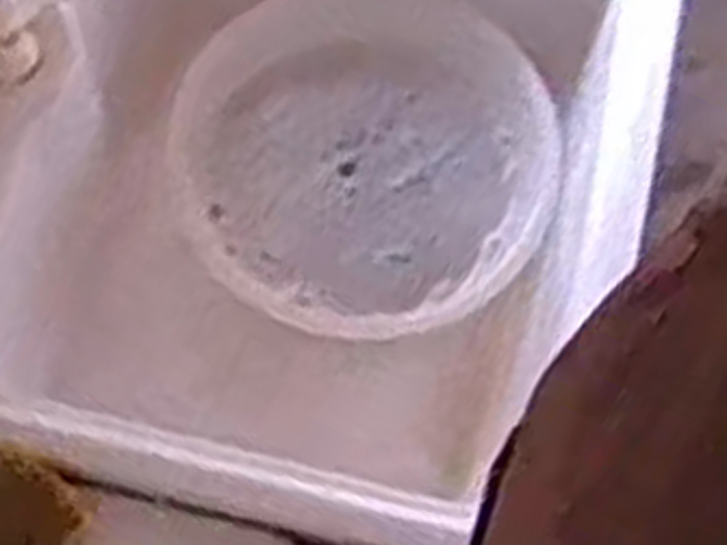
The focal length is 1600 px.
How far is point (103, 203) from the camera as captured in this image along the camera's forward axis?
108.9 cm

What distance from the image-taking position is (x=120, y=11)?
109.4 cm

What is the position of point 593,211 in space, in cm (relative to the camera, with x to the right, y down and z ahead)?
(15.4, -4.1, 108.5)

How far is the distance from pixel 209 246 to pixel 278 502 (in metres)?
0.239

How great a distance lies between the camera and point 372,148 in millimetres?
1208

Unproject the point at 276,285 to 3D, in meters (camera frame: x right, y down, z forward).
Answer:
(-0.061, 0.009, 1.132)

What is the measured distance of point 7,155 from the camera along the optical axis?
41.02 inches

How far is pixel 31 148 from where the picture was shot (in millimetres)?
1054

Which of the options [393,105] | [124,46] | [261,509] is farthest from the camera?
[393,105]

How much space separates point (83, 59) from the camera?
1.075 metres

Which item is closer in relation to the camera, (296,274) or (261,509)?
(261,509)

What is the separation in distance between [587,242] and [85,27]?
0.367 meters

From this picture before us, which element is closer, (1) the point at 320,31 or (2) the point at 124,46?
(2) the point at 124,46

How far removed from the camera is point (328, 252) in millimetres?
1169

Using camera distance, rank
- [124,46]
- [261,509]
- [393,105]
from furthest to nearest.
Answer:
[393,105], [124,46], [261,509]

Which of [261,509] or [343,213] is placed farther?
[343,213]

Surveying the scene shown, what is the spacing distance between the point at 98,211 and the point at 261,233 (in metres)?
0.128

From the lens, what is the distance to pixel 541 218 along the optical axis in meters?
1.119

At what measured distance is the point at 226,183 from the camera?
45.62 inches

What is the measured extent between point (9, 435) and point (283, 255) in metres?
0.279

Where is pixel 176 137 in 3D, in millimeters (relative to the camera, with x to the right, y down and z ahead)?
(-134, -97, 1148)

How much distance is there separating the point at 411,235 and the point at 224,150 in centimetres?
15.1

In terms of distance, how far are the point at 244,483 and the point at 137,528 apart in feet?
0.228
